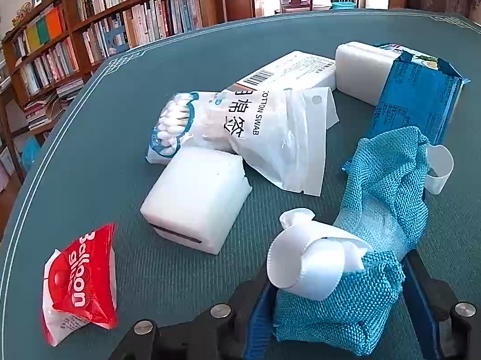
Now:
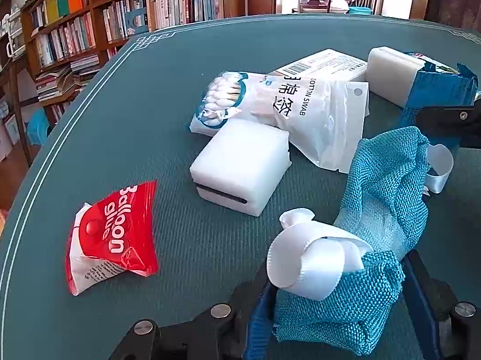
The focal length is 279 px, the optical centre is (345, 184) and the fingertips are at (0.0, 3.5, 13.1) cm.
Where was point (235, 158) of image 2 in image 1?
[186, 193]
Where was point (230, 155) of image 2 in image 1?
[181, 190]
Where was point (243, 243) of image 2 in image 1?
[204, 286]
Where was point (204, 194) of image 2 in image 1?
[161, 233]
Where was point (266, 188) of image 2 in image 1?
[221, 224]
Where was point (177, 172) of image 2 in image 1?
[136, 210]
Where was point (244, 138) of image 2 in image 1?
[194, 169]
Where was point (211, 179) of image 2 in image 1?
[164, 219]
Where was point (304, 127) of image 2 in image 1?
[260, 148]
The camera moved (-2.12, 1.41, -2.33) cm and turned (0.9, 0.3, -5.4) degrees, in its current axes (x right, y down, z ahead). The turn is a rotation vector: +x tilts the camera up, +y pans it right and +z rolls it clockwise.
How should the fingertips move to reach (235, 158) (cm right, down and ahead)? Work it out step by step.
Same point in image 1: (186, 193)
Lens distortion: too large to triangulate
Depth by eye ≈ 14.8 cm
Right of the camera ≈ -6.2 cm
Down from the camera ≈ -1.5 cm
From the fingertips = (right, down, depth) − fingertips = (-6.2, -1.5, 14.8) − (0.0, 3.5, 13.1) = (-6.2, -5.0, 1.7) cm
Between the fingers? no
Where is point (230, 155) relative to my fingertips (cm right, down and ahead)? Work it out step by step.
Same point in image 1: (181, 190)
Lens distortion: too large to triangulate
Depth by eye ≈ 14.9 cm
Right of the camera ≈ -6.6 cm
Down from the camera ≈ -1.7 cm
From the fingertips = (right, down, depth) − fingertips = (-6.6, -1.7, 14.9) − (0.0, 3.5, 13.1) = (-6.6, -5.2, 1.8) cm
Between the fingers? no
